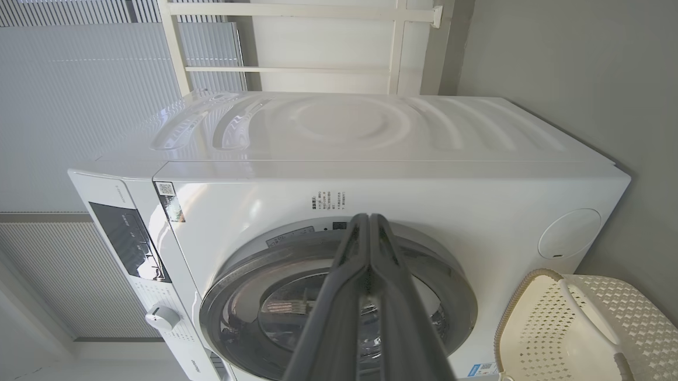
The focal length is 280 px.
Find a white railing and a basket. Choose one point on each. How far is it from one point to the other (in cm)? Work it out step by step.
White railing: pixel (398, 14), depth ≈ 97.0 cm
Basket: pixel (559, 346), depth ≈ 52.7 cm
Gap across the image ≈ 91.7 cm
Depth gap = 97.0 − 52.7 = 44.3 cm
Total distance = √(gap across the image² + depth gap²) = √(91.7² + 44.3²) = 101.8 cm
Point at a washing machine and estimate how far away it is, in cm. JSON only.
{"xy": [224, 195], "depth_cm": 36.7}
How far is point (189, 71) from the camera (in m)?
1.037
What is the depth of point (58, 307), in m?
1.597
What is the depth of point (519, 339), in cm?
53.3
